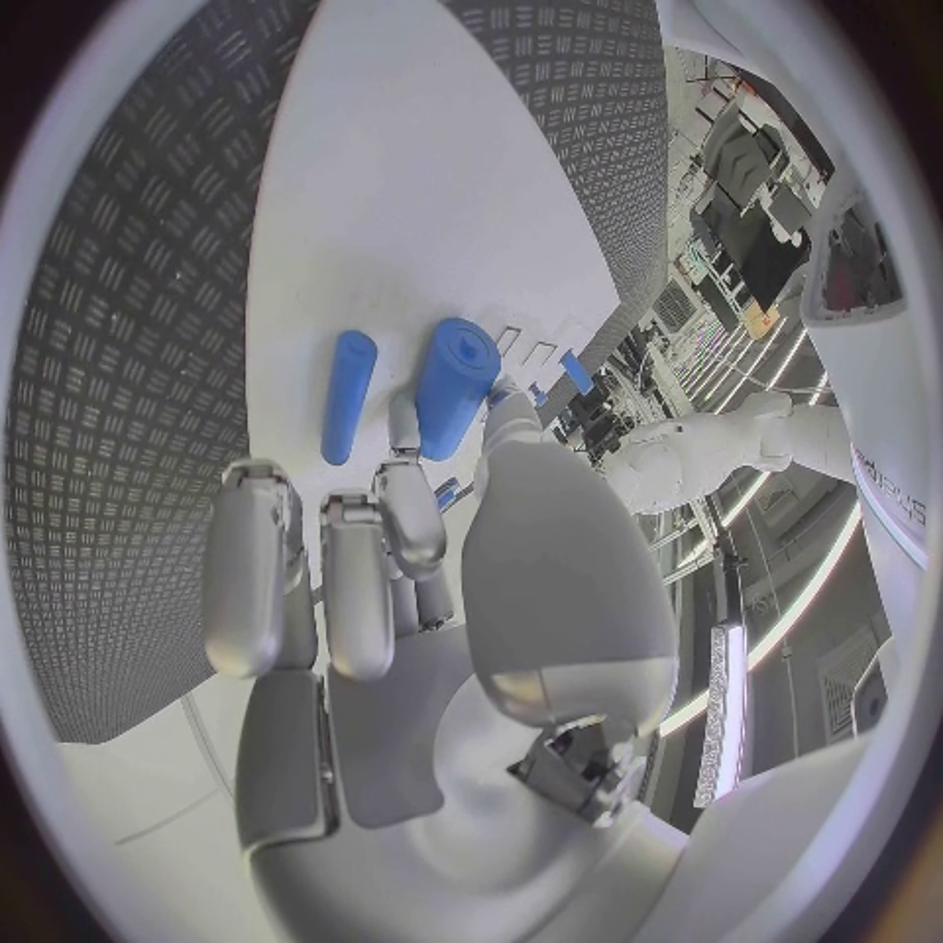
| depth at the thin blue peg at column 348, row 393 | 0.09 m. |
